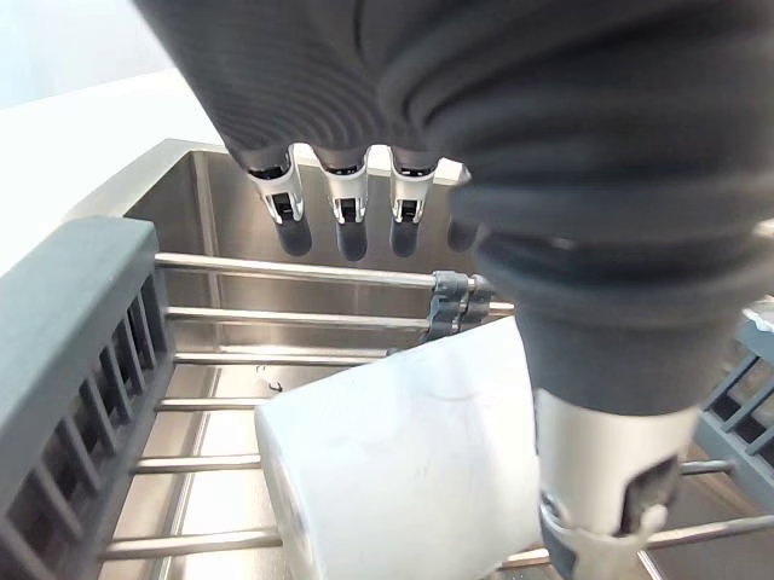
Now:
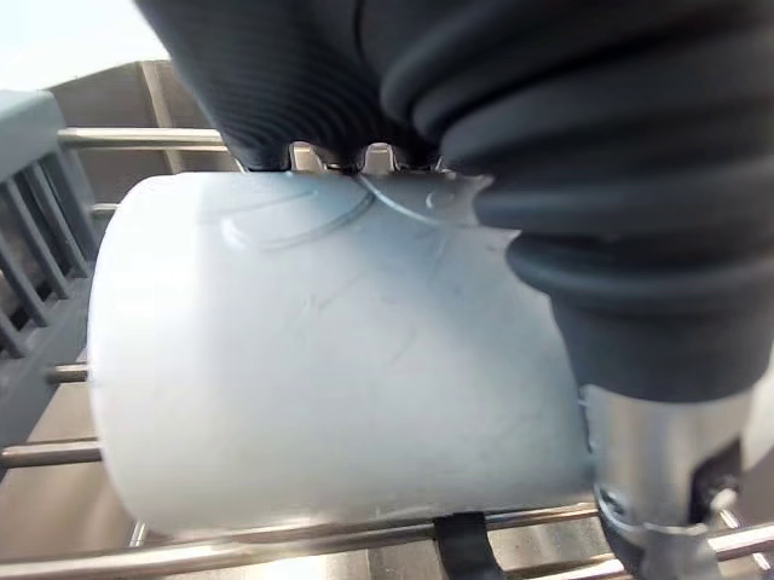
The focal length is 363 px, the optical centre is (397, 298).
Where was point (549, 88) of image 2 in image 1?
on the gripper
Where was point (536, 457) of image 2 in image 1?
out of view
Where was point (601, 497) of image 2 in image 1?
on the gripper
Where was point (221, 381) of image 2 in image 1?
out of view
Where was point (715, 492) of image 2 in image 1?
on the gripper
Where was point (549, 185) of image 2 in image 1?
on the gripper
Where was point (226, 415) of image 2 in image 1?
out of view
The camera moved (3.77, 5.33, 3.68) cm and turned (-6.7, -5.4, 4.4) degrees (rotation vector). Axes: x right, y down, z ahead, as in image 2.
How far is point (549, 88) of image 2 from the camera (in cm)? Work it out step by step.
Match in image 1: it moves with the camera, so can't triangulate
Depth ≈ 4.7 cm
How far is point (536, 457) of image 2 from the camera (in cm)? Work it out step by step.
Match in image 1: out of view, so can't triangulate
Depth ≈ 7.3 cm
